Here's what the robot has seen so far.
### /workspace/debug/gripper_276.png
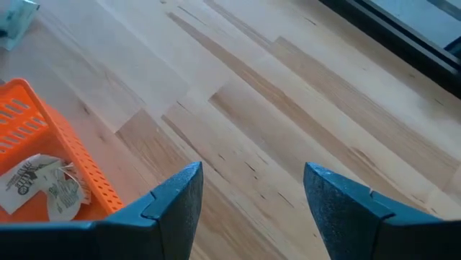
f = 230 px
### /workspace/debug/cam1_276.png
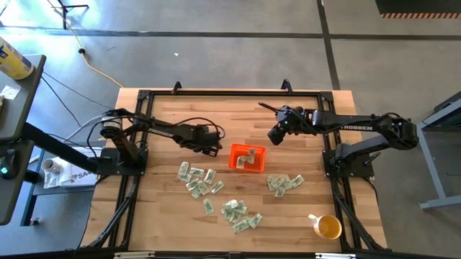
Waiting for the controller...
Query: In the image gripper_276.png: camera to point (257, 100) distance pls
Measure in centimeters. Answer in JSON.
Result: {"result_cm": 24.7}
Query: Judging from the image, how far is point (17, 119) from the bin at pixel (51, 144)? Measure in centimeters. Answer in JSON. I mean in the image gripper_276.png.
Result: {"result_cm": 3.5}
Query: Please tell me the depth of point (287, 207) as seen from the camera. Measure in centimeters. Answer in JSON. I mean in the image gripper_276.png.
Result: {"result_cm": 21.9}
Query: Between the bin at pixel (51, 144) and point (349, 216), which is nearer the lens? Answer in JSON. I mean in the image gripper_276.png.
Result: {"result": "point (349, 216)"}
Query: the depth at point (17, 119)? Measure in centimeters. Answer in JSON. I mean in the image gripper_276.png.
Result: {"result_cm": 20.8}
